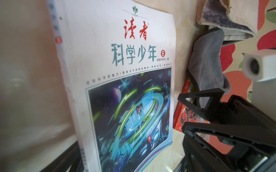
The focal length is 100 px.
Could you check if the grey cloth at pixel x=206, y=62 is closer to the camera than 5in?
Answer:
nope
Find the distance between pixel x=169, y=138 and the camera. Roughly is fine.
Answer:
22cm
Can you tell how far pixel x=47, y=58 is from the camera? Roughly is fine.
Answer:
8cm
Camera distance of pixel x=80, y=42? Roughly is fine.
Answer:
8cm
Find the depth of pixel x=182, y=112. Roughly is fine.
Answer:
25cm
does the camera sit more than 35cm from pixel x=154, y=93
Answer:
nope
